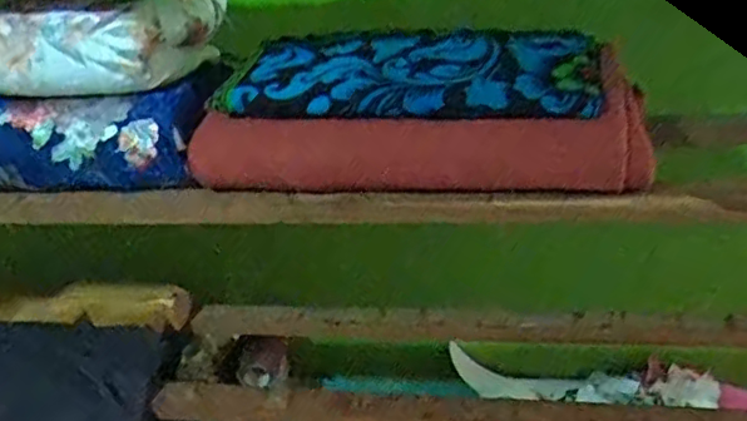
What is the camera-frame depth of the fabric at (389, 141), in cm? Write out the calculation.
Edges: (192, 135), (650, 138)
Real size across the line of sight: about 42.0 cm
Apparent size = sqrt((650 - 192)^2 + (138 - 135)^2) = 458 px
Focal length: about 730 px
Distance from the camera = focal length * real size / apparent size = 730 * 42.0 / 458 = 66.9 cm
